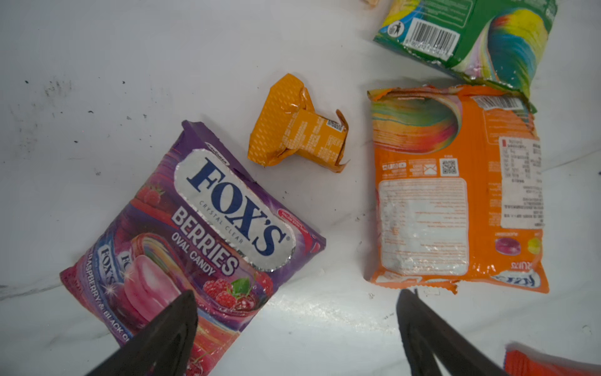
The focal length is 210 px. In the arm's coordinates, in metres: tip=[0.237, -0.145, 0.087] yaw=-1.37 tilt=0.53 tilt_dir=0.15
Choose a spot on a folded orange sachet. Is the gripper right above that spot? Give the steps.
Folded orange sachet: pixel (296, 130)
Spot straight below the gripper: (293, 267)
Gap right in the image: about 0.003 m
Gap up in the image: about 0.093 m
Image right, in the arm's axes = (cos(yaw), sin(yaw)) = (cos(-1.37), sin(-1.37)) = (0.199, -0.980)
Image up, in the arm's axes = (-sin(yaw), cos(yaw)) = (0.980, 0.199)
Move = gap right * image right + gap up * image up = 0.003 * (0.199, -0.980) + 0.093 * (0.980, 0.199) = (0.092, 0.016) m
New position = tip + move = (0.237, -0.145) + (0.092, 0.016) = (0.329, -0.129) m
Length of the move = sqrt(0.092^2 + 0.016^2) = 0.093 m
Lined up (within 0.02 m)? 0.093 >= 0.02, so no
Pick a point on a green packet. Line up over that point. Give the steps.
Green packet: pixel (471, 35)
Spot straight below the gripper: (293, 267)
Gap right in the image: about 0.133 m
Gap up in the image: about 0.158 m
Image right, in the arm's axes = (cos(yaw), sin(yaw)) = (cos(-1.37), sin(-1.37)) = (0.199, -0.980)
Image up, in the arm's axes = (-sin(yaw), cos(yaw)) = (0.980, 0.199)
Move = gap right * image right + gap up * image up = 0.133 * (0.199, -0.980) + 0.158 * (0.980, 0.199) = (0.181, -0.099) m
New position = tip + move = (0.237, -0.145) + (0.181, -0.099) = (0.418, -0.244) m
Length of the move = sqrt(0.181^2 + (-0.099)^2) = 0.206 m
Lined up before moving (within 0.02 m)? 0.206 >= 0.02, so no
